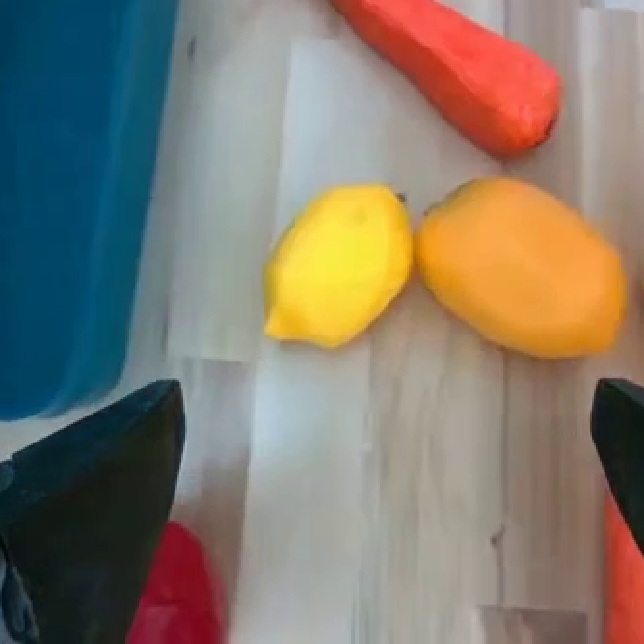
1. Quick one: the lemon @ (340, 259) relative to the gripper fingertips, in metres, axes x forward, y left, z up?
0.105, 0.007, 0.034
2. camera frame (x forward, y left, z up): where is the carrot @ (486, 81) relative to the fingertip point, in metres?
0.137, -0.051, 0.107
